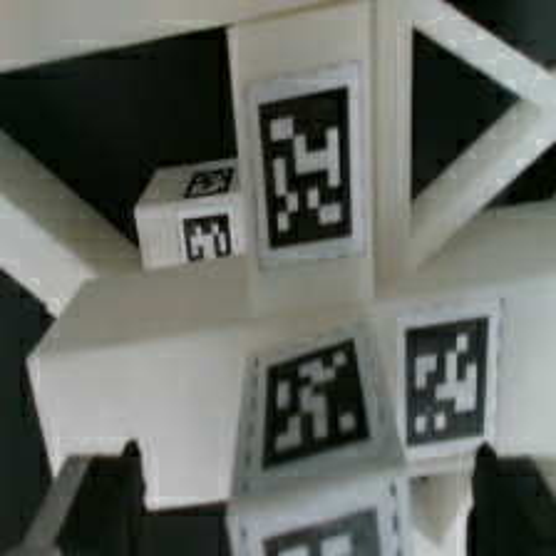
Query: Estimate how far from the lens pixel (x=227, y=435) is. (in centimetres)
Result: 10.2 cm
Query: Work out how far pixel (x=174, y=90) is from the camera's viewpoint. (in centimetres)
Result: 17.8 cm
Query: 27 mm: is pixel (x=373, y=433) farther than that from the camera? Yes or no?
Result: Yes
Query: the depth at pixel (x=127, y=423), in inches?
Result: 4.0 in
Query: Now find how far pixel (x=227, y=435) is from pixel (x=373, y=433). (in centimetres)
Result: 4.7 cm
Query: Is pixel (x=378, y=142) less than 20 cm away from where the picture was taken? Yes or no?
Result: Yes
